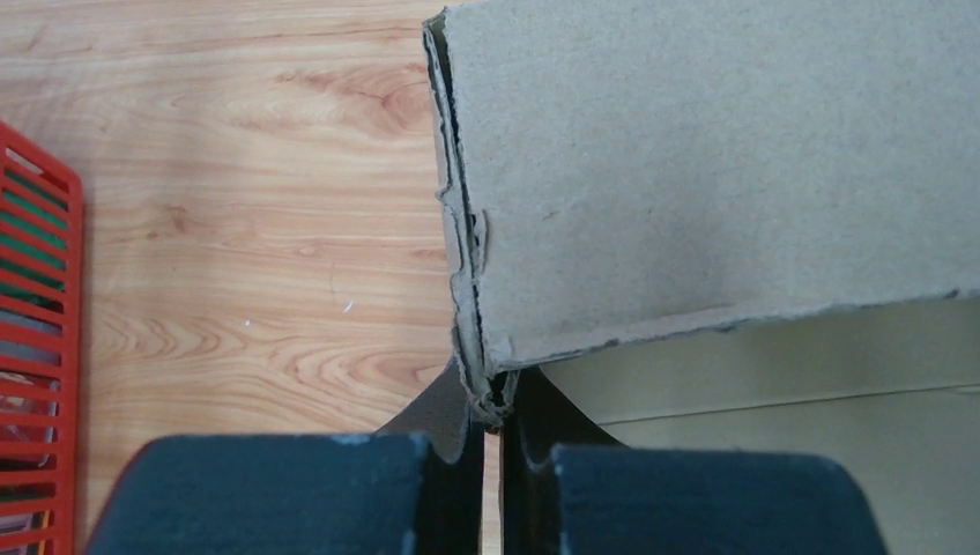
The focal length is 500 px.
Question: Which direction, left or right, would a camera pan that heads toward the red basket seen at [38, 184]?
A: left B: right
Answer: A

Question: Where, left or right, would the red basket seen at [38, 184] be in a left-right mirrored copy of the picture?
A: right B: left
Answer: A

